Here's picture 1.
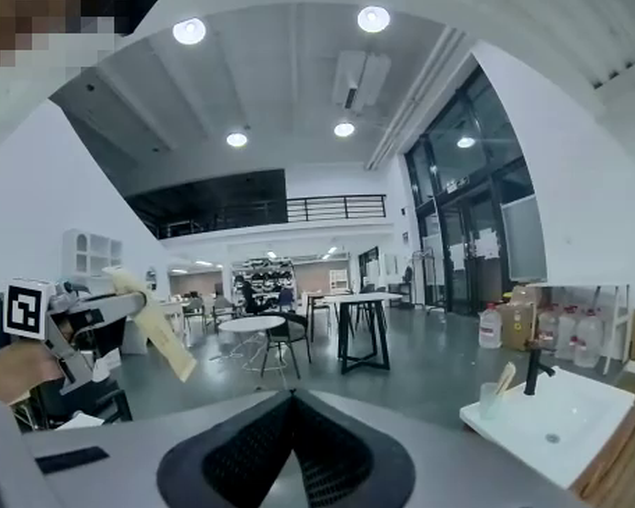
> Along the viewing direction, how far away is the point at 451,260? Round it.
4.5 m.
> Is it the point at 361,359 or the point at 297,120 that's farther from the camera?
The point at 297,120.
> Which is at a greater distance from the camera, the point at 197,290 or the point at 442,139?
The point at 197,290.
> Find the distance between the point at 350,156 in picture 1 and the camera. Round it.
7.2 m.
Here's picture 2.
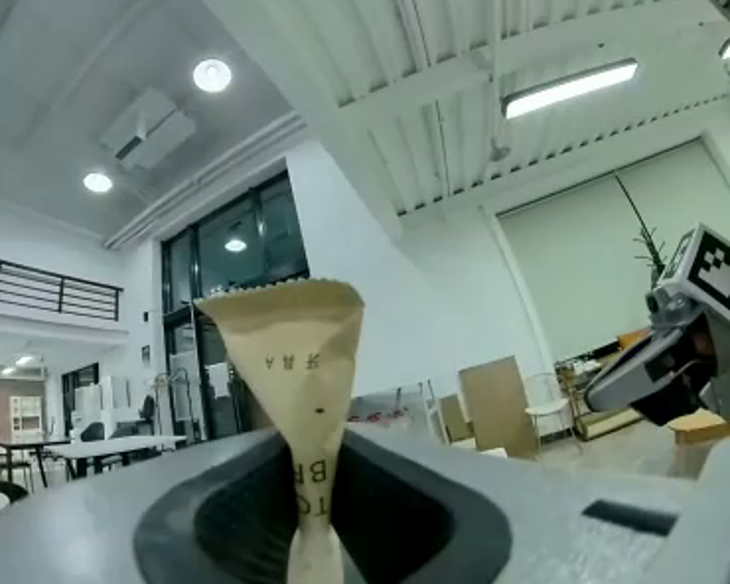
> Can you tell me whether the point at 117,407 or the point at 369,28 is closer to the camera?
The point at 369,28.
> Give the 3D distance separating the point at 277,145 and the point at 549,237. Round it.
4.3 m.
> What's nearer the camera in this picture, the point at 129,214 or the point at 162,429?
The point at 162,429.
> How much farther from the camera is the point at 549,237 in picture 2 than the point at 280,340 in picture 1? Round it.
1.4 m.
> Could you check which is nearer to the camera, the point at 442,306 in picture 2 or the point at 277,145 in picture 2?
The point at 442,306 in picture 2.
